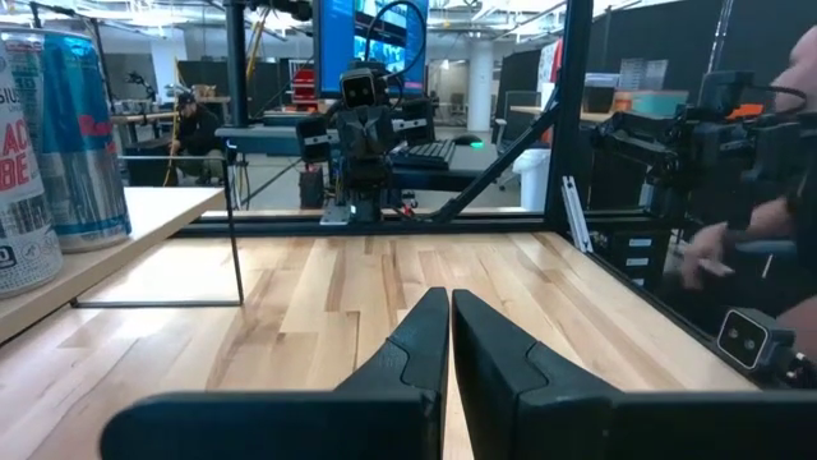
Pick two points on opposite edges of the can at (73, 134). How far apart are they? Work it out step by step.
Physical span ≈ 13.5 cm
Edges: (44, 29), (105, 245)
Span in the image = √((105 - 44)² + (245 - 29)²) = 224 px
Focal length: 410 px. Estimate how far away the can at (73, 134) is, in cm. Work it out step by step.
Depth = focal length · physical span / span in the image = 410 · 13.5 / 224 = 24.7 cm
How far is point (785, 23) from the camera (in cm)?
181.3
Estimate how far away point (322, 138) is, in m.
0.579
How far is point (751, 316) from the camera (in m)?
0.388
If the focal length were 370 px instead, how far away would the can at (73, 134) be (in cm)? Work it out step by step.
Depth = focal length · physical span / span in the image = 370 · 13.5 / 224 = 22.3 cm
